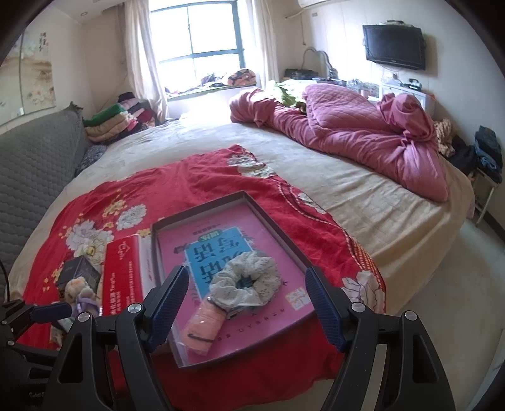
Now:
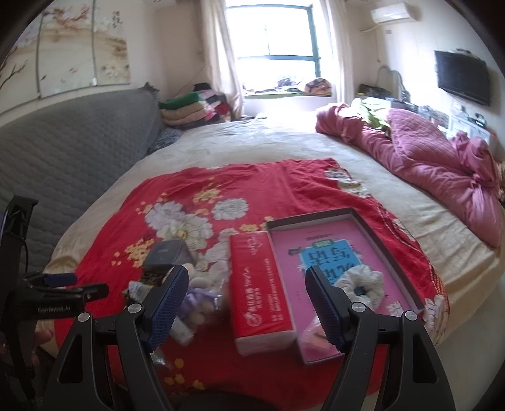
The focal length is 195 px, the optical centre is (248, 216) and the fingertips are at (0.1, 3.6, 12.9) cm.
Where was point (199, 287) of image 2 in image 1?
[86, 296]
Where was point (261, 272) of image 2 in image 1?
[124, 276]
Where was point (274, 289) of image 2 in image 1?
[132, 290]
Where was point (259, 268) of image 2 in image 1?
[123, 272]
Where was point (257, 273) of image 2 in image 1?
[121, 277]
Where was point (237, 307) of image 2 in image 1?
[103, 311]
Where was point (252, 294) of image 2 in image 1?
[115, 297]
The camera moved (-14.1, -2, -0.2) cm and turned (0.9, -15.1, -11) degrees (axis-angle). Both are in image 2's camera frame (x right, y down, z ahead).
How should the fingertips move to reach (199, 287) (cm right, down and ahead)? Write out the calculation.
Match in image 1: (86, 296)
Lens distortion: too large to triangulate
Depth ≈ 26.8 cm
Right of the camera ≈ -7.2 cm
Down from the camera ≈ 10.4 cm
From the fingertips = (right, down, depth) - fingertips = (-7.2, 10.4, 26.8) - (0.1, 3.6, 12.9) = (-7.3, 6.8, 13.9) cm
Between the fingers? no
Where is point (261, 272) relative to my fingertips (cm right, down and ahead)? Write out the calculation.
Match in image 1: (124, 276)
Lens distortion: too large to triangulate
Depth ≈ 26.3 cm
Right of the camera ≈ 1.8 cm
Down from the camera ≈ 7.8 cm
From the fingertips = (right, down, depth) - fingertips = (1.8, 7.8, 26.3) - (0.1, 3.6, 12.9) = (1.7, 4.2, 13.4) cm
Between the fingers? no
